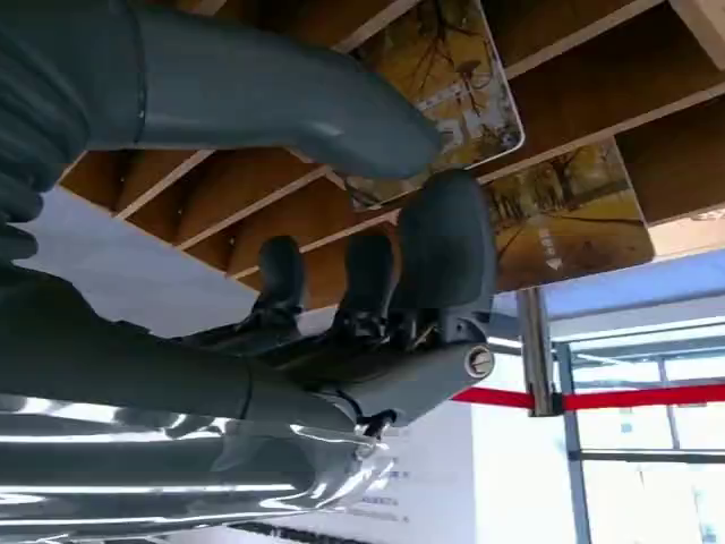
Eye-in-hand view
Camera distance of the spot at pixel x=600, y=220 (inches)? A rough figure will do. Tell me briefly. Relative to the camera, the spot at pixel x=600, y=220 sits at a depth of 6 inches.
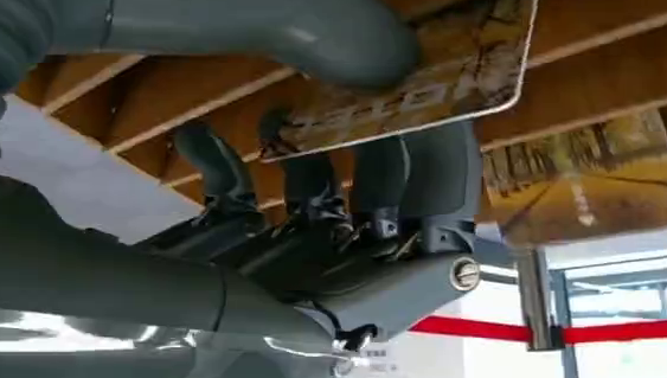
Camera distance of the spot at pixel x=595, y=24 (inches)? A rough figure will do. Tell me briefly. Relative to the camera, the spot at pixel x=595, y=24 sits at a depth of 5 inches.
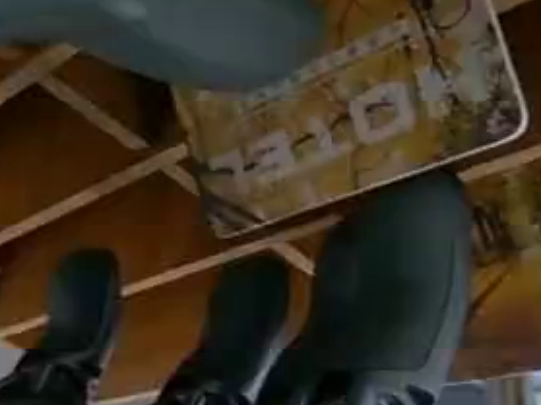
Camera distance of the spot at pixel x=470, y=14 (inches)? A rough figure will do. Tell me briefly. Relative to the camera, the spot at pixel x=470, y=14 sits at a depth of 5 inches.
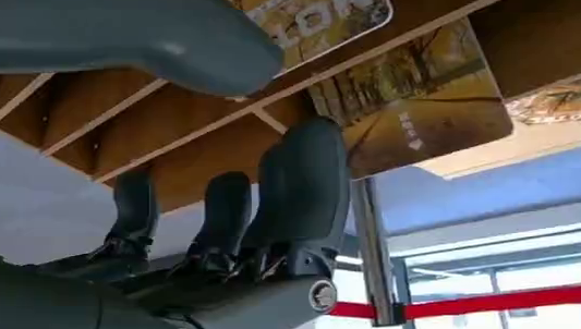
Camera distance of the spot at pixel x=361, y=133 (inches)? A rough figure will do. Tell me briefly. Relative to the camera, the spot at pixel x=361, y=133 sits at a depth of 7 inches.
